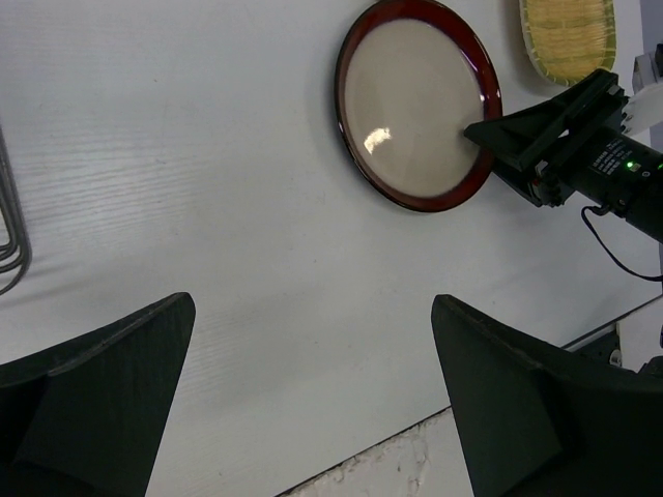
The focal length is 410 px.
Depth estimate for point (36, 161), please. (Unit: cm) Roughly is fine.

27 cm

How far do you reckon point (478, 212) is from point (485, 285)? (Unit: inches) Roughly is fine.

3 in

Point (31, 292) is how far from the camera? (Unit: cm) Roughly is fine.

27 cm

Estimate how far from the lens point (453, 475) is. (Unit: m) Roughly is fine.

0.44 m

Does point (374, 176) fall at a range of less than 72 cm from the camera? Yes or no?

yes

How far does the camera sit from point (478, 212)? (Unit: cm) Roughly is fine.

44 cm

